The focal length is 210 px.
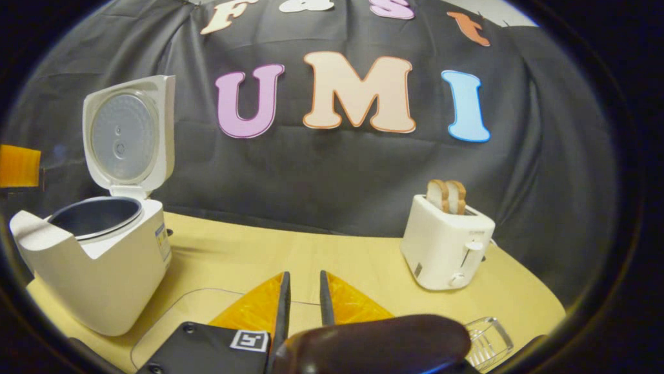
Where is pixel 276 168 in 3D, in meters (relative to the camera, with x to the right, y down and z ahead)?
(-0.175, -0.069, 0.638)

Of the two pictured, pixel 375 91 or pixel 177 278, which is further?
pixel 375 91

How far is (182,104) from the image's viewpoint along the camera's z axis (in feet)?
1.954

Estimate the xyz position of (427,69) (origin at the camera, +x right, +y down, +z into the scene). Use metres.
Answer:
(0.360, -0.473, 0.573)

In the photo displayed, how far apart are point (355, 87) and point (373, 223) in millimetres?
500

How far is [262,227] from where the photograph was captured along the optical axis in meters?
0.671

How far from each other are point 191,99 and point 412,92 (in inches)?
31.51

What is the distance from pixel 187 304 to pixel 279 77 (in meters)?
0.743

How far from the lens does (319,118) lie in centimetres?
60.9

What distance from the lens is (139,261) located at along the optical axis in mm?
180

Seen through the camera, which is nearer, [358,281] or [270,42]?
[358,281]

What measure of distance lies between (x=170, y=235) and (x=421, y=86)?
0.944 meters

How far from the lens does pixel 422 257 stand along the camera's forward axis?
366 millimetres

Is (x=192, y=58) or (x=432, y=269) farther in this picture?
(x=192, y=58)

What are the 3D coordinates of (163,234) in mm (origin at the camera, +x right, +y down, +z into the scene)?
(-293, 94, 265)

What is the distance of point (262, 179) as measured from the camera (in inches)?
25.37

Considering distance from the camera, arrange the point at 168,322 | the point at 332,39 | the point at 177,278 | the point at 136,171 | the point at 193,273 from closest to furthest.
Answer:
the point at 168,322 → the point at 136,171 → the point at 177,278 → the point at 193,273 → the point at 332,39

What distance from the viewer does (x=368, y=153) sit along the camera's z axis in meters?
0.622

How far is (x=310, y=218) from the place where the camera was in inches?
26.07

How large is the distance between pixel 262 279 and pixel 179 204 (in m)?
0.588

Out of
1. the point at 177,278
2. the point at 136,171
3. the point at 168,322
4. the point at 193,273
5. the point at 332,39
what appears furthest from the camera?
the point at 332,39

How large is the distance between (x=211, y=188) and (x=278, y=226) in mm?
292

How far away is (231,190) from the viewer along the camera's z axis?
2.134 ft
